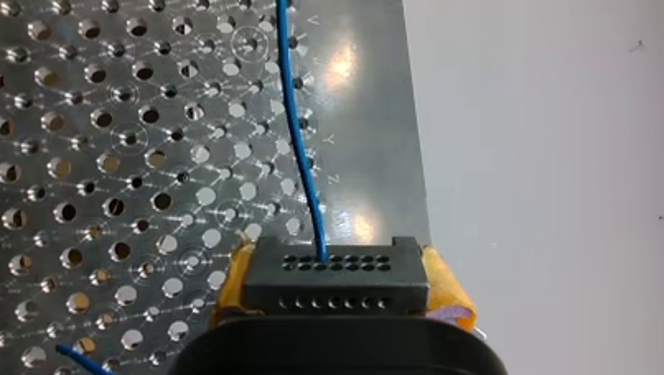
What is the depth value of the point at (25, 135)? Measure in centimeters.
21.4 cm
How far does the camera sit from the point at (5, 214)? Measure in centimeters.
21.1 cm
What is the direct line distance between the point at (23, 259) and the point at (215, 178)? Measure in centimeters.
8.7 cm
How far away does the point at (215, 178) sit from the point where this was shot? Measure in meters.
0.234 m
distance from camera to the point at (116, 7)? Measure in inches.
8.9 in
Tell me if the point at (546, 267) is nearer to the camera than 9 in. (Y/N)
N
